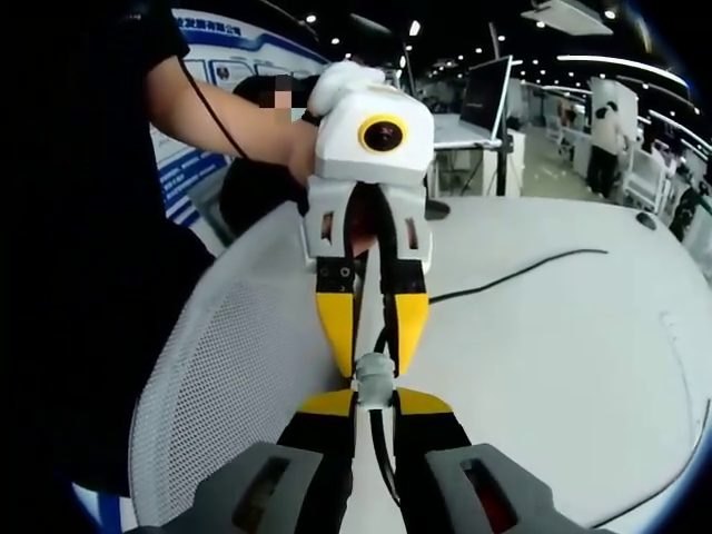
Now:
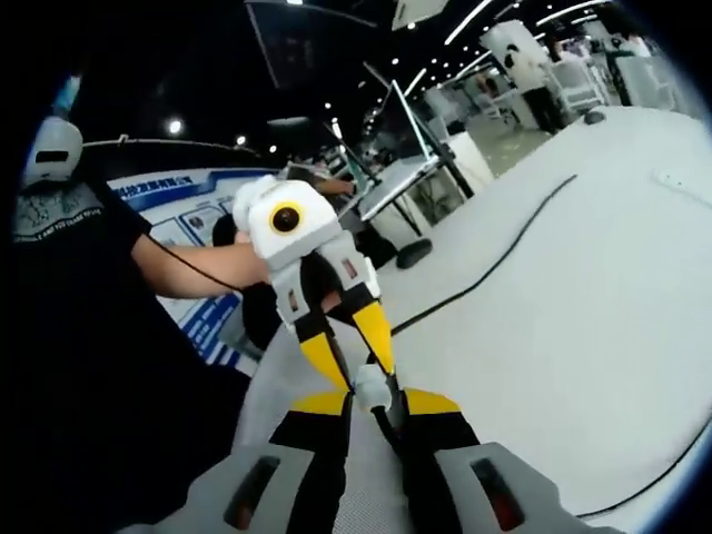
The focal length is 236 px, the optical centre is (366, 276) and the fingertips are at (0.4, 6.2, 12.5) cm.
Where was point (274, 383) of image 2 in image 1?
[239, 274]
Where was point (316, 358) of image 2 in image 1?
[329, 317]
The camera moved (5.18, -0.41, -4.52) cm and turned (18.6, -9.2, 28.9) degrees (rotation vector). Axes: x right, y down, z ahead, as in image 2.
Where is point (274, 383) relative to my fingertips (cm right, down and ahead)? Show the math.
Match in image 1: (239, 274)
Lens distortion: too large to triangulate
Depth ≈ 26.5 cm
Right of the camera ≈ -11.9 cm
Down from the camera ≈ 13.8 cm
From the fingertips = (right, down, depth) - fingertips = (-11.9, 13.8, 26.5) - (0.4, 6.2, 12.5) = (-12.3, 7.6, 14.0) cm
Between the fingers? no
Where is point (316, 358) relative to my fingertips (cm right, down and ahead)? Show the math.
Match in image 1: (329, 317)
Lens distortion: small
Corrected for the turn = (329, 317) rotated by (-18.6, 9.2, -28.9) degrees = (412, 405)
Parallax in x = 412 - 316 = 96 px
Pixels from centre = 412 - 366 = 46 px
Depth = (focal length * move right - pixels from centre * move ahead) / parallax = (236 * 5.18 - 46 * (-4.52)) / 96 = (1222.48 - (-207.92)) / 96 = 1430.4 / 96 = 14.9 cm
Right of the camera ≈ -3.3 cm
Down from the camera ≈ 5.6 cm
From the fingertips = (right, down, depth) - fingertips = (-3.3, 5.6, 14.9) - (0.4, 6.2, 12.5) = (-3.7, -0.6, 2.4) cm
Between the fingers? no
